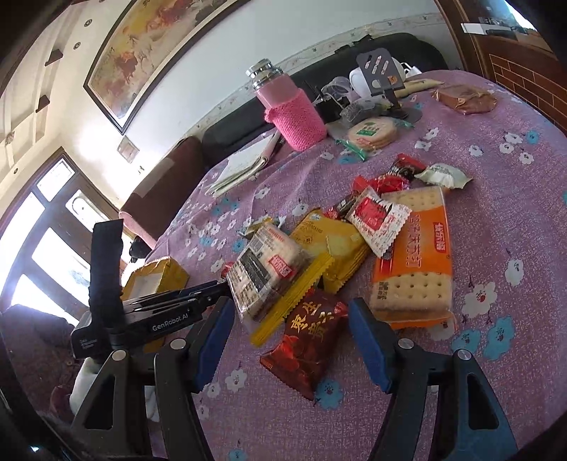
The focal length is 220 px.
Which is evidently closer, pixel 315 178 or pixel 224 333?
pixel 224 333

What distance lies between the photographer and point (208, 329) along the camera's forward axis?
0.085m

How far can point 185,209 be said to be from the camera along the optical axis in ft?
1.919

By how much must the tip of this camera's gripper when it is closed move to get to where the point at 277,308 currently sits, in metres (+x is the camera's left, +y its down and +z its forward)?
(0.009, 0.009, 0.020)

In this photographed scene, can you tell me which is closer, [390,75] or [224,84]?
[390,75]

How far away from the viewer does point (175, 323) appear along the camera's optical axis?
145mm

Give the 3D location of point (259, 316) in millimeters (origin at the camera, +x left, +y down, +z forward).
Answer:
(22, 53, 151)

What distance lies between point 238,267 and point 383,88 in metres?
0.333

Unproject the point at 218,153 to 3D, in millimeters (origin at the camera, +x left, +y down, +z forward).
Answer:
(557, -714, 1560)

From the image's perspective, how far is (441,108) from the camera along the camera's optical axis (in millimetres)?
228

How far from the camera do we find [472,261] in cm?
11.5

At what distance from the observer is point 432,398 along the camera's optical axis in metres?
0.083

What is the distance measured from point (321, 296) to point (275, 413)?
0.329 feet

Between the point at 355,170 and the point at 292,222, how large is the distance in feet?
0.338

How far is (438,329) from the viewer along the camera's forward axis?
10.8 centimetres

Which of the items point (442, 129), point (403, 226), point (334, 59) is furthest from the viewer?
point (334, 59)

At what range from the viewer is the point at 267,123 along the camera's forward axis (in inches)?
52.72

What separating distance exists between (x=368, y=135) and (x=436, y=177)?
14.2cm

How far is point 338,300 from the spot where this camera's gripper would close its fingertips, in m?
0.042

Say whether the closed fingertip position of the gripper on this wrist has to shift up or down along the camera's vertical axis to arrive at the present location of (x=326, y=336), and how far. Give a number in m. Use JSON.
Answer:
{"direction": "down", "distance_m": 0.023}

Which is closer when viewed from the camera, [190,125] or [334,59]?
[334,59]

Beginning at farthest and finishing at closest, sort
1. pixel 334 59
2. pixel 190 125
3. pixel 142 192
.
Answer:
pixel 190 125 > pixel 142 192 > pixel 334 59

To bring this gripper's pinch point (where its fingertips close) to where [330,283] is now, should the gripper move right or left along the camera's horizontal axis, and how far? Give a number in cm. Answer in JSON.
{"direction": "right", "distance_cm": 3.1}

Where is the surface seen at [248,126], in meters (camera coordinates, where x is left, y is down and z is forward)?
(0.288, -0.841, 1.384)

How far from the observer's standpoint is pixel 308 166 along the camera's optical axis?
313 mm

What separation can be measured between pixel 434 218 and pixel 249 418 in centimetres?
21.6

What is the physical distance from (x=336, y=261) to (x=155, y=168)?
1.731 m
